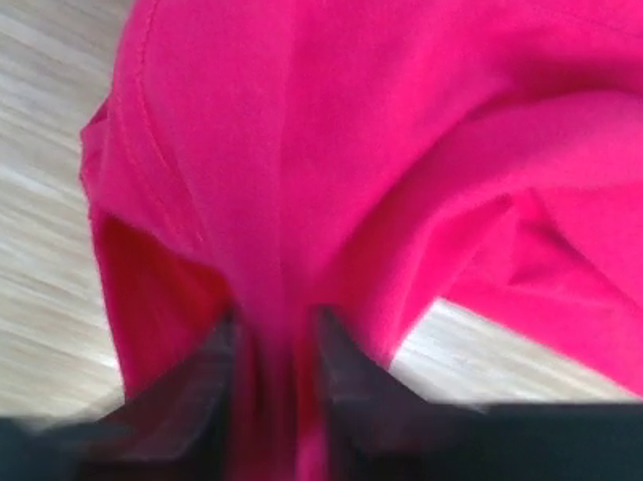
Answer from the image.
Prompt: Find the distance between pixel column 315, row 240 and pixel column 152, row 390. I need it in meters. Roughly is fine.
Response: 0.12 m.

Prompt: 0.57 m: is pixel column 415, row 103 farther than that from the camera? (Y/N)
Response: N.

Prompt: Checking: how far is pixel column 387, row 214 from my camera right now? I need it in meters. Roughly is fine.
Response: 0.22 m.

Prompt: How far does pixel column 365, row 19 lie from the point of view of this shot? I need it in meters. Roughly is fine.
Response: 0.22 m.

Prompt: how far away is pixel column 152, row 390 from the camera in this shot
I need it in meters. Roughly is fine.
Response: 0.09 m.

